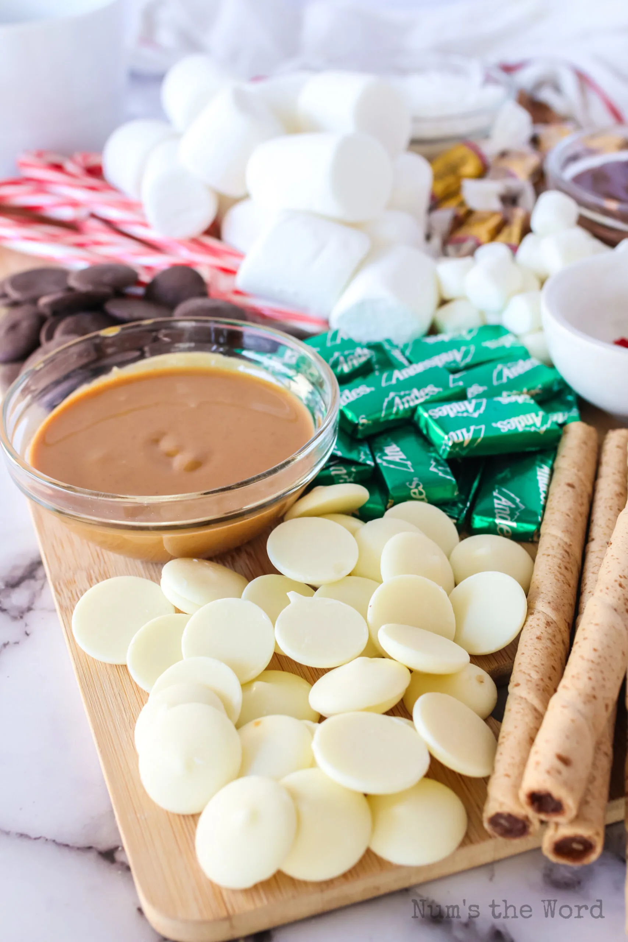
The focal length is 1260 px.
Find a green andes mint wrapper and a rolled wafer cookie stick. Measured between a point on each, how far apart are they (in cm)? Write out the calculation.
Green andes mint wrapper: at (488, 427), depth ≈ 33.4 cm
Rolled wafer cookie stick: at (543, 628), depth ≈ 28.7 cm
Difference across the image ≈ 4.8 cm
Depth difference = 33.4 − 28.7 = 4.7 cm
Total distance = √(difference across the image² + depth difference²) = √(4.8² + 4.7²) = 6.7 cm
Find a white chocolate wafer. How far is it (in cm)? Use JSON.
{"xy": [369, 752], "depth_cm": 26.1}
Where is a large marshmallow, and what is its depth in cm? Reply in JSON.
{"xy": [322, 174], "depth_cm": 40.0}
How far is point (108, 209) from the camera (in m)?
0.446
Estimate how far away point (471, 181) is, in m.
0.452
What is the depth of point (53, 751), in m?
0.286
